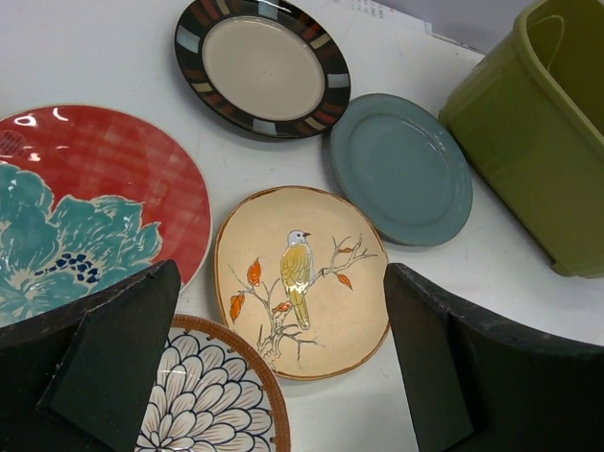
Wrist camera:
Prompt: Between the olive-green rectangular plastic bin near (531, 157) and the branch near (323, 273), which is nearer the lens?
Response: the branch

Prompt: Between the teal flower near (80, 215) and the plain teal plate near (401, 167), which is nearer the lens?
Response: the teal flower

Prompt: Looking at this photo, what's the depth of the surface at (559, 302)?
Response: 542 millimetres

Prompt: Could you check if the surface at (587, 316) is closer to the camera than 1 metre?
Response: yes

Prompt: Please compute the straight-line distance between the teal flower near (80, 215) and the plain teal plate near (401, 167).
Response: 379 millimetres

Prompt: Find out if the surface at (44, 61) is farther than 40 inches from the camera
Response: no

